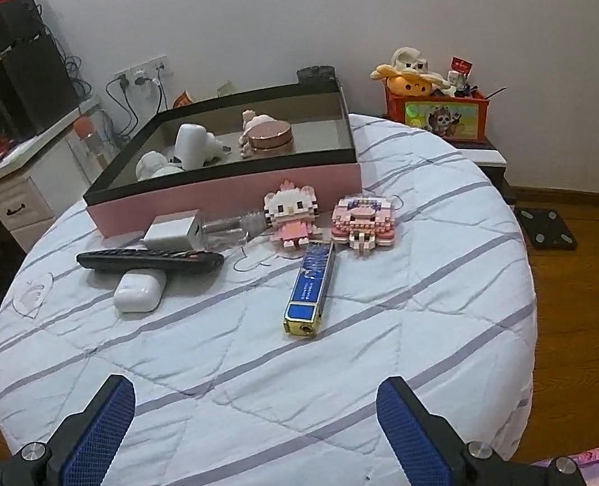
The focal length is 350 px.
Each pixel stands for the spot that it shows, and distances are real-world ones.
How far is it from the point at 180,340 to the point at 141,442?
0.078 metres

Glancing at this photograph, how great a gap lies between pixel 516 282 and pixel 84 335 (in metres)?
0.342

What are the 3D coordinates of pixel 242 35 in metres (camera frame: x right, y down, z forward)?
(-0.172, -0.747, 1.064)

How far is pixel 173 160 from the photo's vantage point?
0.402 m

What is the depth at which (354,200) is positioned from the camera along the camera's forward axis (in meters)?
0.284

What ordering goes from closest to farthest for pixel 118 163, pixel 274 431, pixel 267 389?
pixel 274 431
pixel 267 389
pixel 118 163

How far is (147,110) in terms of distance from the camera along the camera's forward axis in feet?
4.069

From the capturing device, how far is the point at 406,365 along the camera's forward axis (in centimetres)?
18.7

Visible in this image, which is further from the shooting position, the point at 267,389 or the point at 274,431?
the point at 267,389

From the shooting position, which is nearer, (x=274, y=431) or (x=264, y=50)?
(x=274, y=431)

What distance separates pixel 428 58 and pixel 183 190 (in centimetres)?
114.5

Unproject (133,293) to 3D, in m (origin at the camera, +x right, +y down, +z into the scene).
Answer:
(-0.130, 0.038, 0.248)

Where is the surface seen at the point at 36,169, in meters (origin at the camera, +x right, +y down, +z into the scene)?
(-0.842, -0.277, 0.879)

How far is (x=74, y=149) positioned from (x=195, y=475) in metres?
1.285

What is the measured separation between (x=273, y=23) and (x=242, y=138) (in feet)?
2.844

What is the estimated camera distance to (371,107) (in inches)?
48.06

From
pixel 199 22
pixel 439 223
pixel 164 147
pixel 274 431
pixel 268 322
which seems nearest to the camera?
pixel 274 431

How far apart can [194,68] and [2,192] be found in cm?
83.1

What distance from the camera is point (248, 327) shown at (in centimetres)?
22.6

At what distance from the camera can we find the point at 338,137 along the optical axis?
422 millimetres

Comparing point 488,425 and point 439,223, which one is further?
point 439,223

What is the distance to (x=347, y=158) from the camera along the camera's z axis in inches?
11.07

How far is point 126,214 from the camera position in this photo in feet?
1.061
